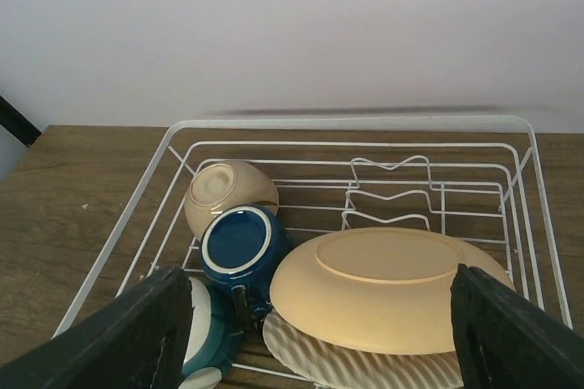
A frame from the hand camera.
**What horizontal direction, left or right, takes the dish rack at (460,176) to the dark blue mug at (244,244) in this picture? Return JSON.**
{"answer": "left"}

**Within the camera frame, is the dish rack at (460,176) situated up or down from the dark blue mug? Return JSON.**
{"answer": "up"}

